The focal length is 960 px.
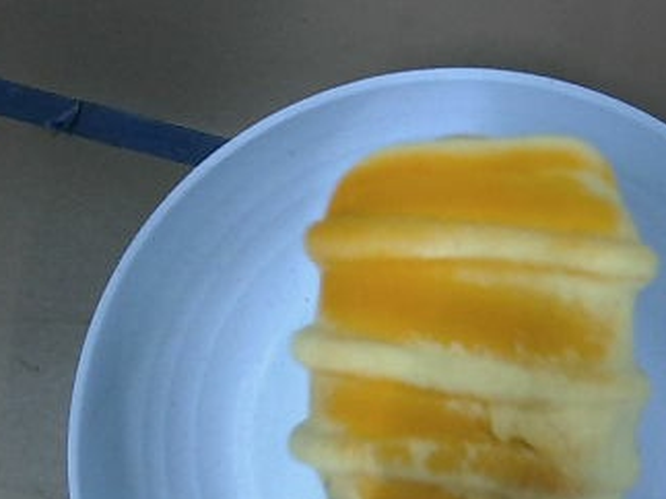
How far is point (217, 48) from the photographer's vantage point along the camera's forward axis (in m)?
0.273

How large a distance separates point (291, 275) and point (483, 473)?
4.48 inches

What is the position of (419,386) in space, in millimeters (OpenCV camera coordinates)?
(15, 24, 166)

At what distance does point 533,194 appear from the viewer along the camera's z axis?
16.8cm

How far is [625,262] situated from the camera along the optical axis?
16.5 cm

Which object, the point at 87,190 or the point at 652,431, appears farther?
the point at 87,190

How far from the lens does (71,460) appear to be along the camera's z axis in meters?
0.247

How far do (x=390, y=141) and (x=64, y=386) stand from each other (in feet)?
0.385

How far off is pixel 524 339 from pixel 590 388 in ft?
0.049

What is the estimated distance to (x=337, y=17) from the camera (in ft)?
0.883

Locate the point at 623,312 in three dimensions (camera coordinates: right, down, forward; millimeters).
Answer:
(52, 11, 169)

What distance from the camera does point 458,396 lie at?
0.536 ft

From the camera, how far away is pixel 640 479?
255 mm

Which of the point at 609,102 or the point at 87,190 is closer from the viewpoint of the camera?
the point at 609,102

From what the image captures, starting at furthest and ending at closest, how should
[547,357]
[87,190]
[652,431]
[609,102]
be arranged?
[87,190]
[652,431]
[609,102]
[547,357]

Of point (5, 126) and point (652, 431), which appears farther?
point (5, 126)

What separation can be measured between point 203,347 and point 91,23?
0.319ft

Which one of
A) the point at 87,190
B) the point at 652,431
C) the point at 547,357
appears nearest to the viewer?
the point at 547,357

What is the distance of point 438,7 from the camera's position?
26.6cm

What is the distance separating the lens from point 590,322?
0.542ft

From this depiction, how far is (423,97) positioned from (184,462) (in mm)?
118

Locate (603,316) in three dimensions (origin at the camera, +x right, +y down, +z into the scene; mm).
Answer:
(47, 12, 166)

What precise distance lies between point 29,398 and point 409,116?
13.6cm
